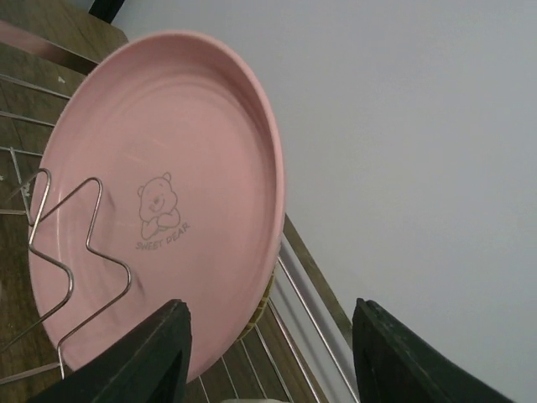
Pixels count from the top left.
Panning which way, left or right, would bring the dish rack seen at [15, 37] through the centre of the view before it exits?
Left.
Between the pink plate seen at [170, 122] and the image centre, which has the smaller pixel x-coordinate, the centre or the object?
The object.
